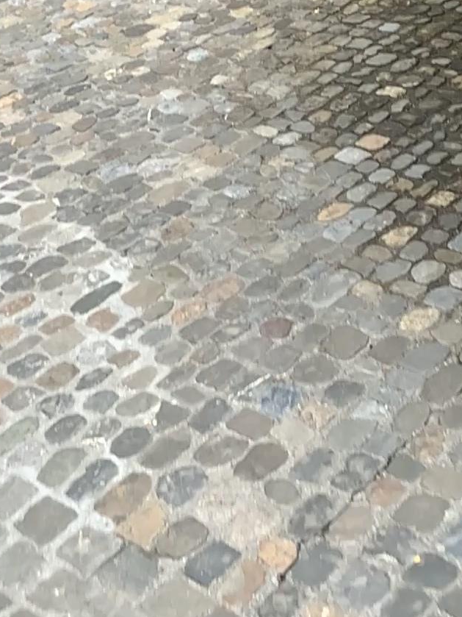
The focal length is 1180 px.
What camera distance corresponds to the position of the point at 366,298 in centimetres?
288

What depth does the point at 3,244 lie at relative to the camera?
128 inches

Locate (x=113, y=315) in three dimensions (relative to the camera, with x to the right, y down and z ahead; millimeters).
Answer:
(-287, 17, 2898)

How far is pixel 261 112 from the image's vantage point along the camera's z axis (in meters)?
3.86

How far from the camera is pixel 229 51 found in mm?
4352

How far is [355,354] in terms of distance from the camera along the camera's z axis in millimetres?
2697

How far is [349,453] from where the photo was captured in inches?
95.2

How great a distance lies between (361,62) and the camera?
163 inches

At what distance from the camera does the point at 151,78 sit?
419 cm

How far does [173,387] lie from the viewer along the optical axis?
2643mm
